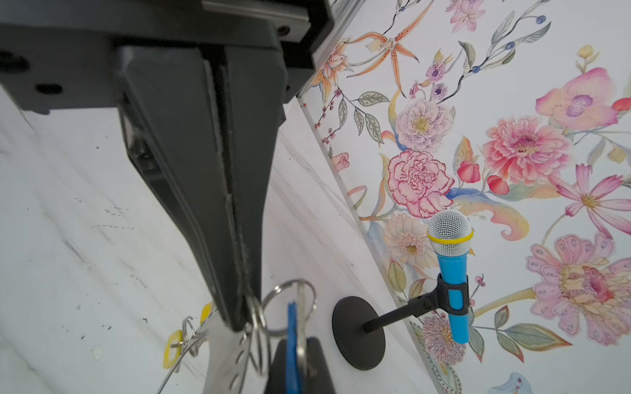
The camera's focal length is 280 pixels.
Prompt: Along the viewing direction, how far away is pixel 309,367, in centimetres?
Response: 7.8 centimetres, roughly.

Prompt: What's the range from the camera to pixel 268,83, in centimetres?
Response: I'd estimate 8.3 centimetres.

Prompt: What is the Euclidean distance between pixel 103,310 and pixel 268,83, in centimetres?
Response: Best guess: 35.8 centimetres.

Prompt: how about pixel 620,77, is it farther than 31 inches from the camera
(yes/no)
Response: No.

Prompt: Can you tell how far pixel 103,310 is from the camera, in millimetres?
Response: I'd estimate 306 millimetres.

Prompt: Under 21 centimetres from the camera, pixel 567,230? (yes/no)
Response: No.

